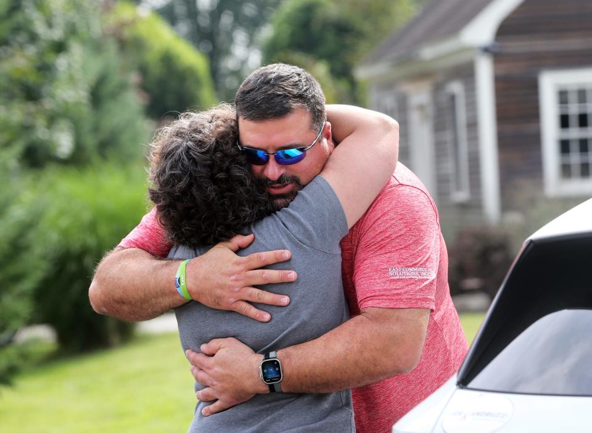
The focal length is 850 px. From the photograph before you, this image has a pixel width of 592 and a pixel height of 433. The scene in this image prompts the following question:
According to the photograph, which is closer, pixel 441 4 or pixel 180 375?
pixel 180 375

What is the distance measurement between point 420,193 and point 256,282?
594 millimetres

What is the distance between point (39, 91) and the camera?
11.9 metres

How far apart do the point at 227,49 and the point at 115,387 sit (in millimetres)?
53835

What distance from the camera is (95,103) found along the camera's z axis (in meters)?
23.7

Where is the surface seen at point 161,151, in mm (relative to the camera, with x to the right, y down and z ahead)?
(-427, -207, 2689)

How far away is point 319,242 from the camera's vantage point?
2.51 meters

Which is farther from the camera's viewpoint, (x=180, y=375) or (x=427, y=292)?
(x=180, y=375)

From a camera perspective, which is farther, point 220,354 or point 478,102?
point 478,102

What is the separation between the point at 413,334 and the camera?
2.44 m

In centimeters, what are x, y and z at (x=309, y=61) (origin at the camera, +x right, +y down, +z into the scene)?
(55, -620, 3378)

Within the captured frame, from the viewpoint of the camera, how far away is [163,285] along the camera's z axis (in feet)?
8.71

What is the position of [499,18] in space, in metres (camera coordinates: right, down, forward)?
(3.69, -3.60, 15.36)

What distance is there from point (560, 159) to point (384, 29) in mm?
21958

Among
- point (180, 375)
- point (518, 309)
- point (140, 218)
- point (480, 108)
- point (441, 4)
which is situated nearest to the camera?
point (518, 309)

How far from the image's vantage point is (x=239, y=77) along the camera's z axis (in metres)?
60.3

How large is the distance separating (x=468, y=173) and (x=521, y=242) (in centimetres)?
325

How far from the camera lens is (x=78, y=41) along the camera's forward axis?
13117mm

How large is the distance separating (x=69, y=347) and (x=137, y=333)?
1173 mm

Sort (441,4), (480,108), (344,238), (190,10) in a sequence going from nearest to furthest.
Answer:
1. (344,238)
2. (480,108)
3. (441,4)
4. (190,10)

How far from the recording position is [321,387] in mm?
2459

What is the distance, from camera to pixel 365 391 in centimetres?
272

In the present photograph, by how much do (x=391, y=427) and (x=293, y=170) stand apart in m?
0.88
